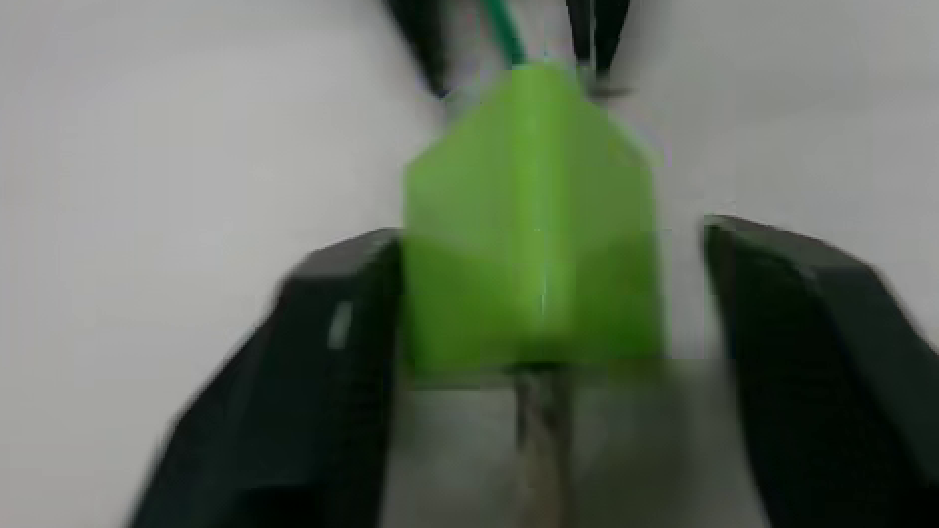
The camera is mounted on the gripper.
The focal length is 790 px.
- how wide is the light green block, more than 2 centimetres? (Y/N)
= Y
